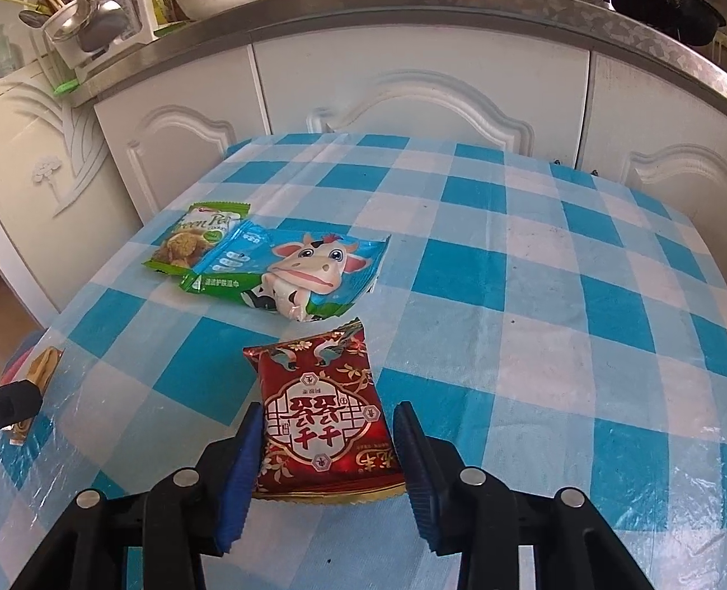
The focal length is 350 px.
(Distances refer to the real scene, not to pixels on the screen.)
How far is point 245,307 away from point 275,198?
0.442ft

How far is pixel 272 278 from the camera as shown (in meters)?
0.175

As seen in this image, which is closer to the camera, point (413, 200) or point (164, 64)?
point (413, 200)

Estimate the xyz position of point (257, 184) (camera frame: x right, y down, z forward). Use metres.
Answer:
(-0.103, -0.112, 0.321)

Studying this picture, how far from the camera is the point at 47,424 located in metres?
0.135

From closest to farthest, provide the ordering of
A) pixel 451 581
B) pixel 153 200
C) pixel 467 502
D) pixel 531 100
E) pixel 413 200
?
pixel 467 502 < pixel 451 581 < pixel 413 200 < pixel 531 100 < pixel 153 200

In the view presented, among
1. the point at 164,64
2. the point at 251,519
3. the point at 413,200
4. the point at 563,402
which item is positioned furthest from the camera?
the point at 164,64

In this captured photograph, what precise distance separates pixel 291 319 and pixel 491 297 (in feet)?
0.380

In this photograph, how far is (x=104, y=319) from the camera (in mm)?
198

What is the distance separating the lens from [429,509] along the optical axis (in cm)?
7.1

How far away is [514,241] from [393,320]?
119 mm

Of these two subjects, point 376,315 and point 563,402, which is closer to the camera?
point 563,402

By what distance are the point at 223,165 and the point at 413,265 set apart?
290 mm

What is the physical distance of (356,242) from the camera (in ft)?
0.684

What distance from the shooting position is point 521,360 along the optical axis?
163 mm

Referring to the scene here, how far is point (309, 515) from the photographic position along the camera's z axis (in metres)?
0.115

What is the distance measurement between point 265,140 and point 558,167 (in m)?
0.372

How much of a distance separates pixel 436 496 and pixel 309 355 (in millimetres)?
76

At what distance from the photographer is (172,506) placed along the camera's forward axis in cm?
5.6

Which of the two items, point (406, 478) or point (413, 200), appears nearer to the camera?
point (406, 478)

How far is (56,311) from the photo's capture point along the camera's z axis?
0.505 metres

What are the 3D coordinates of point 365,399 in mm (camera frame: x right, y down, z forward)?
(1, 37, 118)

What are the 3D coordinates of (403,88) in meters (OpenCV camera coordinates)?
(0.051, -0.246, 0.355)
